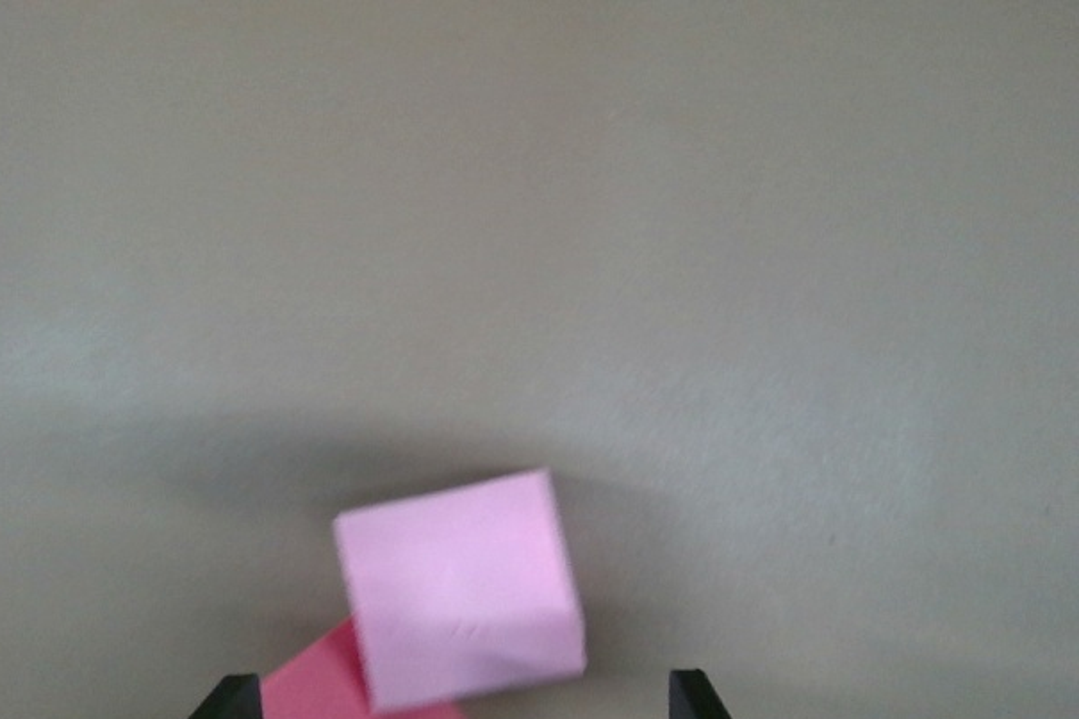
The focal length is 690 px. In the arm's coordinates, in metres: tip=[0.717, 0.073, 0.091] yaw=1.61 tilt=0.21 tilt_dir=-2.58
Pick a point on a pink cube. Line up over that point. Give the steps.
Pink cube: pixel (459, 575)
Spot straight below the gripper: (489, 642)
Offset right in the image: about -0.009 m
Offset up in the image: about 0.019 m
Image right, in the arm's axes = (cos(yaw), sin(yaw)) = (cos(1.61), sin(1.61)) = (-0.039, 0.999)
Image up, in the arm's axes = (-sin(yaw), cos(yaw)) = (-0.999, -0.039)
Move = offset right * image right + offset up * image up = -0.009 * (-0.039, 0.999) + 0.019 * (-0.999, -0.039) = (-0.019, -0.010) m
Goal = tip + move = (0.717, 0.073) + (-0.019, -0.010) = (0.698, 0.063) m
Distance to move = sqrt((-0.019)^2 + (-0.010)^2) = 0.021 m
Lined up already (within 0.02 m)? 0.021 >= 0.02, so no
